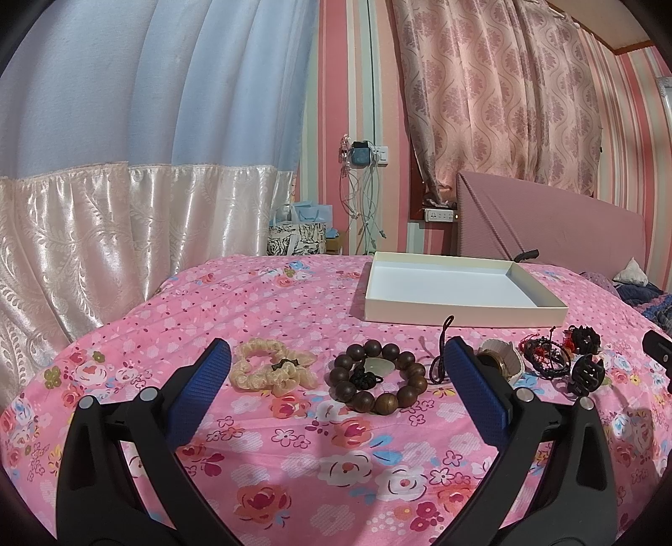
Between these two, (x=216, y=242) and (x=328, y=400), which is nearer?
(x=328, y=400)

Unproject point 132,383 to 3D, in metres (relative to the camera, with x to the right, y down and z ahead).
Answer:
(-0.208, 0.118, 0.185)

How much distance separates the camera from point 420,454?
14.7 centimetres

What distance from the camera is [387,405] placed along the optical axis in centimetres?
18.9

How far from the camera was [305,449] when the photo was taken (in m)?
0.16

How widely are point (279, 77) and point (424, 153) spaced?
2.372ft

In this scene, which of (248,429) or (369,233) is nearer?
(248,429)

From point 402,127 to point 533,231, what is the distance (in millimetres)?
839

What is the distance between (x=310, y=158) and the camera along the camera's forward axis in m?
1.18

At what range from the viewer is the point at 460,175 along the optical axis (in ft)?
3.48

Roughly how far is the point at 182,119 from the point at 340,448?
1.979ft

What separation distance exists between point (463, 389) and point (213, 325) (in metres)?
0.30

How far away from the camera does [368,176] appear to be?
1.17 metres

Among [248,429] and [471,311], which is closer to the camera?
[248,429]

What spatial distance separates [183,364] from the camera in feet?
0.75

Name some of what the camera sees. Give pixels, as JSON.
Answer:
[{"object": "wooden bead bracelet", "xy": [376, 378]}]

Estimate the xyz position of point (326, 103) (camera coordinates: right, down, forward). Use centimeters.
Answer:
(-4.4, -79.3, 108.0)

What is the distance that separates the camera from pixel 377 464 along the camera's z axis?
5.59 inches
